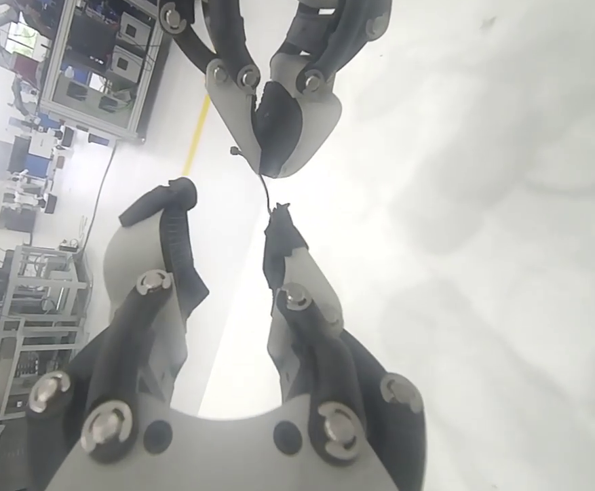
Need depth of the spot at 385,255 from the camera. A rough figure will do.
Around 0.3 metres.
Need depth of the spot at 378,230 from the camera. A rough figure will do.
Around 0.3 metres.
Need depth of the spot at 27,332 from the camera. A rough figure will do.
Around 2.7 metres.
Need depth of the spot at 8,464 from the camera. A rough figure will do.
Around 2.5 metres.
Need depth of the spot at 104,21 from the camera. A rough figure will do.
Around 2.3 metres.
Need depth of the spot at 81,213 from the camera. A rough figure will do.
Around 4.0 metres.
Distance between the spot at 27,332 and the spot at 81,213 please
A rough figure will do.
Looks like 1.9 metres.
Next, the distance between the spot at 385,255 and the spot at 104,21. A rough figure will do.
About 3.4 metres apart.
